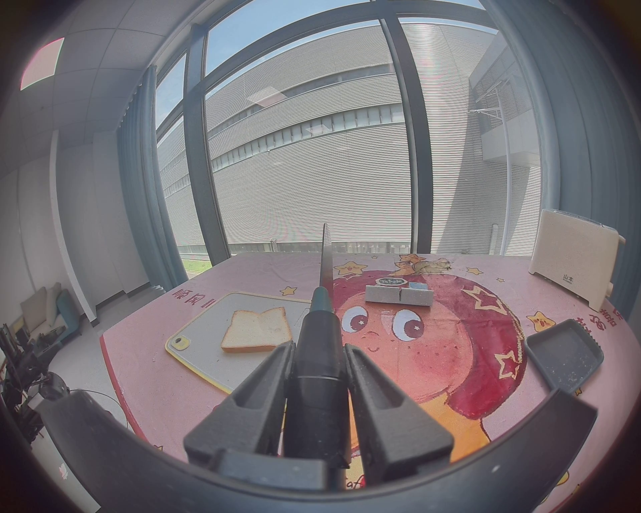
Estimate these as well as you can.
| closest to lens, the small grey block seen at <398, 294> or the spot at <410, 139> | small grey block seen at <398, 294> |
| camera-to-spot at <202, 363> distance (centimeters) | 19.1 |
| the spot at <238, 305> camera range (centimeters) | 32.6 |
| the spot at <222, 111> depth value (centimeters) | 95.5 |
